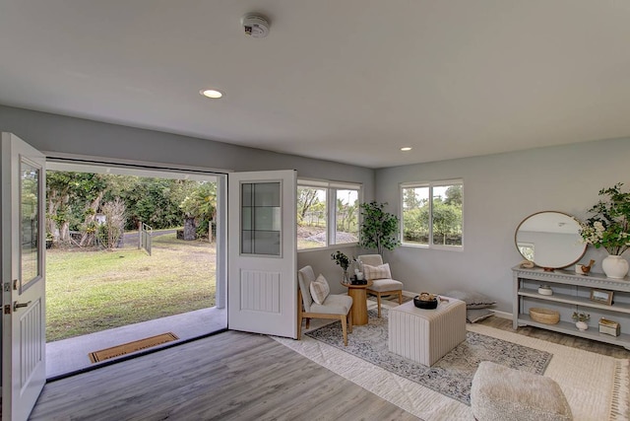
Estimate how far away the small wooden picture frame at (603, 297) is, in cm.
350.0
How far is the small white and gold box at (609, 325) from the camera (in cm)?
343.8
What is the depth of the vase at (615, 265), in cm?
340.6
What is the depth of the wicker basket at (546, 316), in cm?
382.2
